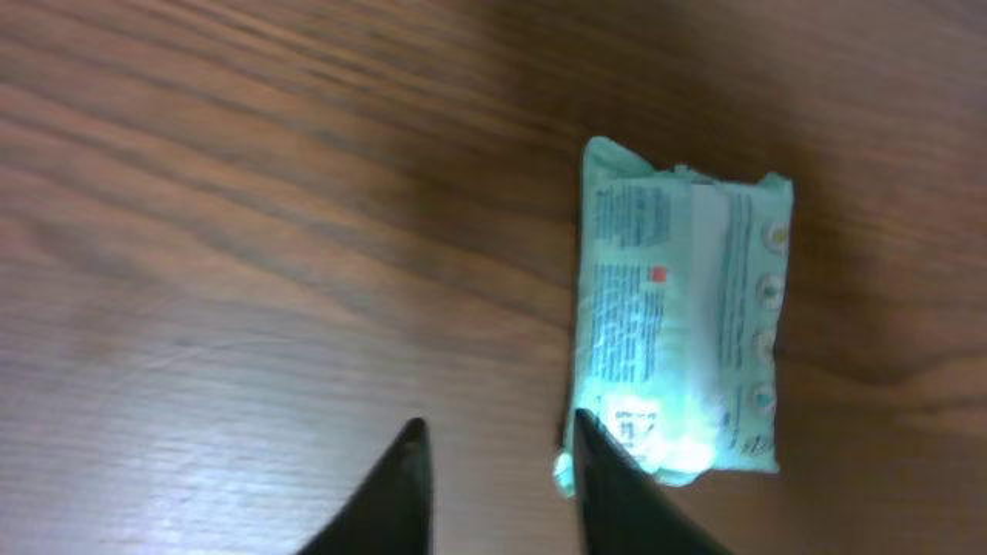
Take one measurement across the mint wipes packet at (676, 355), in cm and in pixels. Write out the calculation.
True span ~ 12.1 cm
Edges: (665, 482), (694, 171)
Apparent span = sqrt((694 - 665)**2 + (482 - 171)**2) = 312 px
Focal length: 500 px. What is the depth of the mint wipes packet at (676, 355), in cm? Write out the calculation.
Depth = focal length * true span / apparent span = 500 * 12.1 / 312 = 19.4 cm
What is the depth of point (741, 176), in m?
0.212
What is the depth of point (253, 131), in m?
0.166
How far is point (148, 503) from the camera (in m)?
0.161
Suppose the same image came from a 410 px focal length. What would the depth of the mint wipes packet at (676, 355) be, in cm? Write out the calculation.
Depth = focal length * true span / apparent span = 410 * 12.1 / 312 = 15.9 cm
